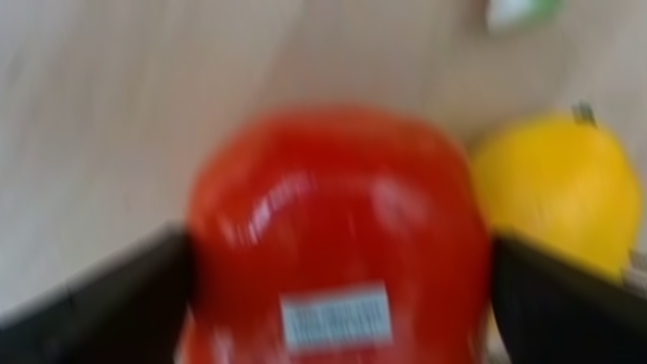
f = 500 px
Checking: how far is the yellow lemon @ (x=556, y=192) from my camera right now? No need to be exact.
14 cm.
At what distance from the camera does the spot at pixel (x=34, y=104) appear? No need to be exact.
13 cm.
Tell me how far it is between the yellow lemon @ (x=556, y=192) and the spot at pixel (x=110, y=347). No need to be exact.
12 cm.
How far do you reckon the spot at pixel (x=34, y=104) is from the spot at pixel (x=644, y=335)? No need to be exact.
14 cm.
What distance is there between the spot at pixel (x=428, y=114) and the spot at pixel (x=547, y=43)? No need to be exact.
5 cm.
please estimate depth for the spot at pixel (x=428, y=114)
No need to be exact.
16 cm.
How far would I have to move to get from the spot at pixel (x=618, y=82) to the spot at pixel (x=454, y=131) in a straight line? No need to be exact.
6 cm.
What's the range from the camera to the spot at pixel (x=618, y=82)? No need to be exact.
18 cm.
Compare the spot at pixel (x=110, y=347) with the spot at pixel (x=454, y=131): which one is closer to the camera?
The spot at pixel (x=110, y=347).
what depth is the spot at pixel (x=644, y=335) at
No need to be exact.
7 cm.
